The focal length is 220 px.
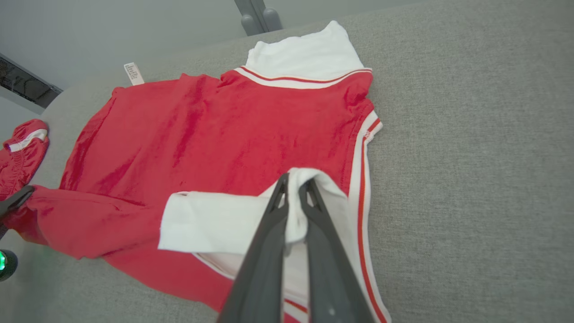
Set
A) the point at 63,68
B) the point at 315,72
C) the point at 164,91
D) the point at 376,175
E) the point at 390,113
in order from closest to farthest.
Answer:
the point at 376,175, the point at 390,113, the point at 315,72, the point at 164,91, the point at 63,68

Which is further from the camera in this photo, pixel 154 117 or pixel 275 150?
pixel 154 117

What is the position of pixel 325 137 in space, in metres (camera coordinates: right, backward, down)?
(0.034, -0.192, -0.020)

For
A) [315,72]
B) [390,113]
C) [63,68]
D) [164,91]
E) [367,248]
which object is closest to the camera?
[367,248]

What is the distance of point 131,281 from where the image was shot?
20.3 cm

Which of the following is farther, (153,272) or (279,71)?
(279,71)

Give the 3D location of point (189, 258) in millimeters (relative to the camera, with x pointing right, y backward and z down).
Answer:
(-85, -193, 87)

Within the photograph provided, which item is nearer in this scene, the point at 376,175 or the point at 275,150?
the point at 376,175

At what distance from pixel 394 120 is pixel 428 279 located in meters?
0.127

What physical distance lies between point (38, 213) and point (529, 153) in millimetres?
482

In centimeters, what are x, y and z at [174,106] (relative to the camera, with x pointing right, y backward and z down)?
(-13.7, -26.9, -6.7)

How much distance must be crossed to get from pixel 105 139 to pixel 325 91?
30.6 centimetres

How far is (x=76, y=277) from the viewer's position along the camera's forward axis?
8.87 inches

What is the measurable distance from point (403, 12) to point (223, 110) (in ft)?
0.819

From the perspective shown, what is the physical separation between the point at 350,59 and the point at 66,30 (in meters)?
0.946

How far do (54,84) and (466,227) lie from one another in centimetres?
142.0

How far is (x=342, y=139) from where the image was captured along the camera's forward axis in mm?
188

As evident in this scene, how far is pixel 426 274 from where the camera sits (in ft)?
0.477

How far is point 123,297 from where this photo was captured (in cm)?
20.0

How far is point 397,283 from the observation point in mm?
148

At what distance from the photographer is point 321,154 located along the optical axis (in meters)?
0.189

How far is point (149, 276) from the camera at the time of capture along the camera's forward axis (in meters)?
0.200

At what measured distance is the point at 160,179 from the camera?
236 mm
